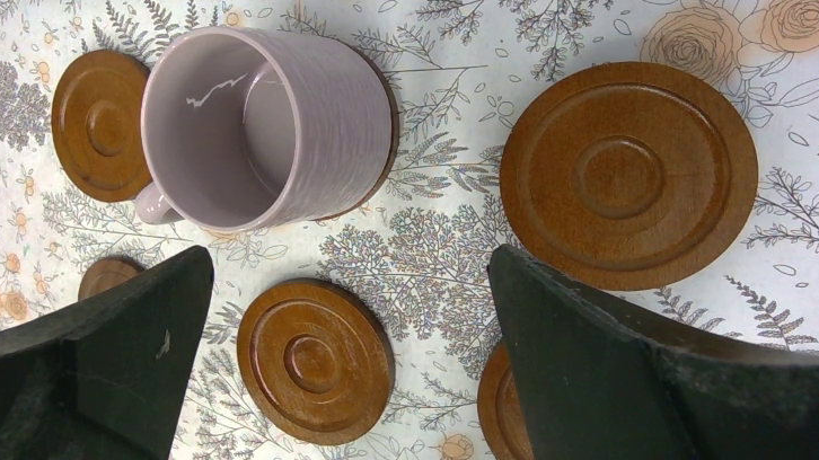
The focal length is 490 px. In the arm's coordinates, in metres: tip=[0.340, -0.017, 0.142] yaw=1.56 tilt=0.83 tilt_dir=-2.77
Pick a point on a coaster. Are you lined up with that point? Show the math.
Coaster: at (628, 161)
Where the gripper would land if lowered straight down: (445, 200)
Error right in the picture ≈ 0.090 m
Error up in the picture ≈ 0.024 m
Picture right, in the arm's axes = (cos(yaw), sin(yaw)) = (cos(1.56), sin(1.56)) = (0.011, 1.000)
Picture up, in the arm's axes = (-sin(yaw), cos(yaw)) = (-1.000, 0.011)
Move = error right × picture right + error up × picture up = 0.090 × (0.011, 1.000) + 0.024 × (-1.000, 0.011) = (-0.023, 0.090) m
New position = tip + move = (0.340, -0.017) + (-0.023, 0.090) = (0.317, 0.073) m
Length of the move = √((-0.023)² + 0.090²) = 0.093 m
Lined up (within 0.02 m)? 0.093 ≥ 0.02, so no
